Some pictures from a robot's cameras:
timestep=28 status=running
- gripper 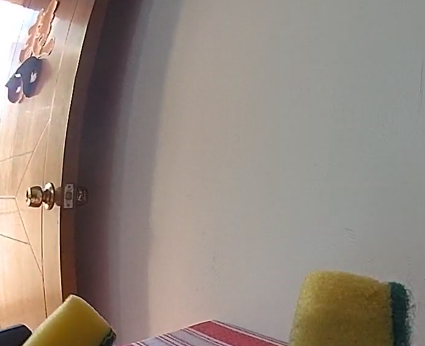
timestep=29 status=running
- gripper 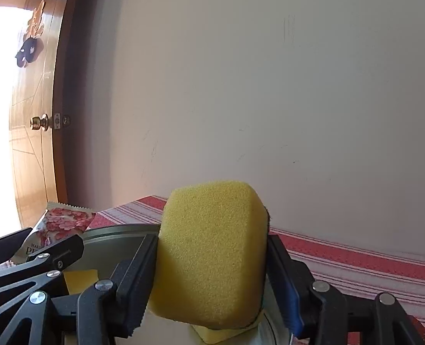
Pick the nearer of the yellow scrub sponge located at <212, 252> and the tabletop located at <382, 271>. the yellow scrub sponge
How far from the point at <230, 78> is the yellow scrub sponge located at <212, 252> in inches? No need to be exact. roughly 17 inches
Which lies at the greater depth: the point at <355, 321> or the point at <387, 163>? the point at <387, 163>
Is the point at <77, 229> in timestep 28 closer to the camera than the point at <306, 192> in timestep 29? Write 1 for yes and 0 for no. 0
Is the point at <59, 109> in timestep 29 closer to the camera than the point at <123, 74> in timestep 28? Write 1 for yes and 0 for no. 1
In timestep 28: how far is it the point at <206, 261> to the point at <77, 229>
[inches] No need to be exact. roughly 17 inches
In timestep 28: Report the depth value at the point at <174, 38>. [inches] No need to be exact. roughly 31 inches
